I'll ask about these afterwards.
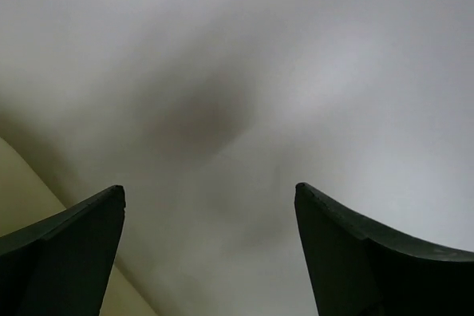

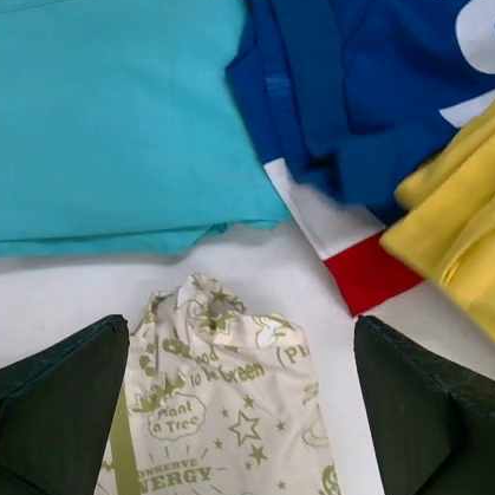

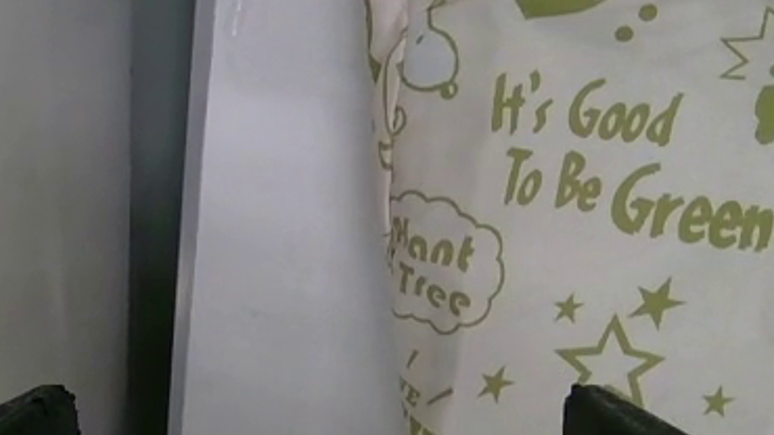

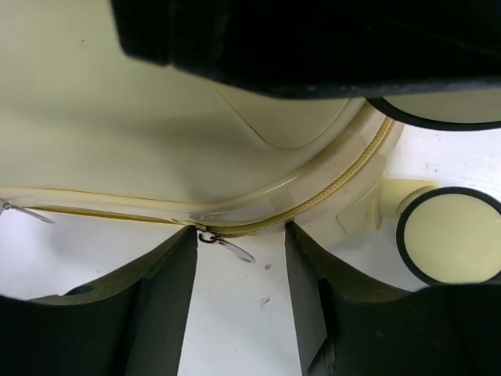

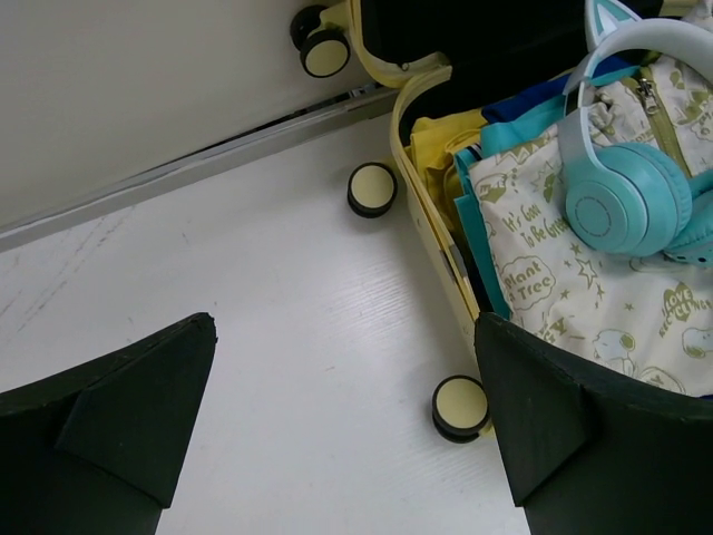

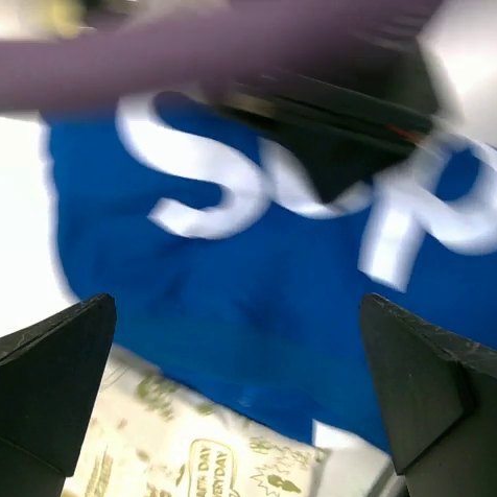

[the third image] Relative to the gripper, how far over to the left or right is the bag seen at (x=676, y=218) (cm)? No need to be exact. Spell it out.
Nine centimetres to the right.

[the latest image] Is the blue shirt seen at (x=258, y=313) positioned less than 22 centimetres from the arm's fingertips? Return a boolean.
True

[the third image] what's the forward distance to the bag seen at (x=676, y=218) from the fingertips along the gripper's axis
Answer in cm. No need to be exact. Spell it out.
Seven centimetres.

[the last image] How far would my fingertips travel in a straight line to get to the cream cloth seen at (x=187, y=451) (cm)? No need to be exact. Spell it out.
Twenty-one centimetres.

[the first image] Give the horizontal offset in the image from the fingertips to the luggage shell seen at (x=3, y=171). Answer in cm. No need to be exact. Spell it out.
Ten centimetres to the left.

